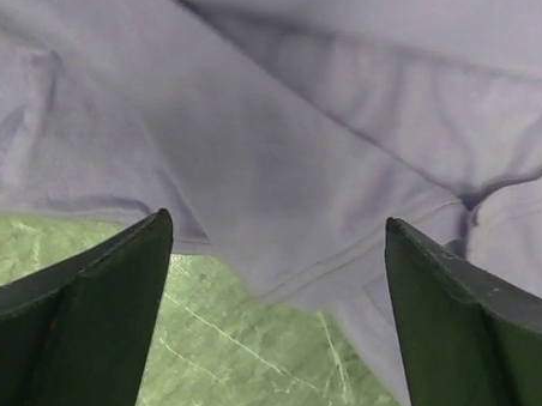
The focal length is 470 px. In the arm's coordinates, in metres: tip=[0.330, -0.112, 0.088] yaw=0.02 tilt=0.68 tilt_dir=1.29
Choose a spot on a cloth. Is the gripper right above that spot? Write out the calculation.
Cloth: at (136, 48)
Going straight down, the gripper lands at: (246, 171)
Offset right in the picture: about -0.046 m
Offset up in the picture: about 0.056 m
Picture right, in the arm's axes = (cos(yaw), sin(yaw)) = (cos(0.02), sin(0.02)) = (1.000, 0.020)
Picture up, in the arm's axes = (-sin(yaw), cos(yaw)) = (-0.020, 1.000)
Move = offset right * picture right + offset up * picture up = -0.046 * (1.000, 0.020) + 0.056 * (-0.020, 1.000) = (-0.047, 0.055) m
Target = tip + move = (0.330, -0.112) + (-0.047, 0.055) = (0.283, -0.057) m
Distance to move = sqrt((-0.047)^2 + 0.055^2) = 0.072 m
Lined up (within 0.02 m)? 0.072 >= 0.02, so no
